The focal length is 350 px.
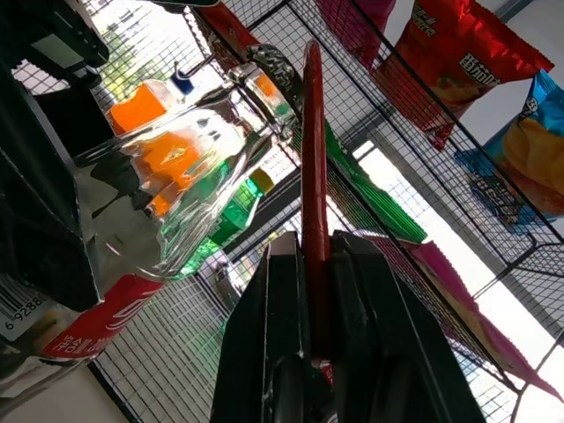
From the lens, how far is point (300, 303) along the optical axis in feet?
0.21

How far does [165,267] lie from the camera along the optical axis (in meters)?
0.11

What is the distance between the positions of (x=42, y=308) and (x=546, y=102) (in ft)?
1.35

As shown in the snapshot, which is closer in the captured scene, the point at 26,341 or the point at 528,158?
the point at 26,341

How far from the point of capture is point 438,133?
447 millimetres

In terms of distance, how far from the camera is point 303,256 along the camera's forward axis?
8.1 centimetres

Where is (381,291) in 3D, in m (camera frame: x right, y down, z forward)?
(0.020, 0.015, 0.067)

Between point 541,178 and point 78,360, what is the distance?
1.331ft

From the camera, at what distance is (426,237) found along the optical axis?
0.830 feet

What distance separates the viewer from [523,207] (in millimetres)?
378

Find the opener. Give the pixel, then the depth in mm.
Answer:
(313, 150), 97 mm

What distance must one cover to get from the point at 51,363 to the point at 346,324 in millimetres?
92

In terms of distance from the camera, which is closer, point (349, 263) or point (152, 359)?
point (349, 263)

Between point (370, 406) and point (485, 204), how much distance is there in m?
0.47

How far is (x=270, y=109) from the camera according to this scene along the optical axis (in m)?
0.12

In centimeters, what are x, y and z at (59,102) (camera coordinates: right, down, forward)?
(-8.0, -4.0, 12.5)

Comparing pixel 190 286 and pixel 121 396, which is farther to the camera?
pixel 190 286

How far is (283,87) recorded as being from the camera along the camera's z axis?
125 mm
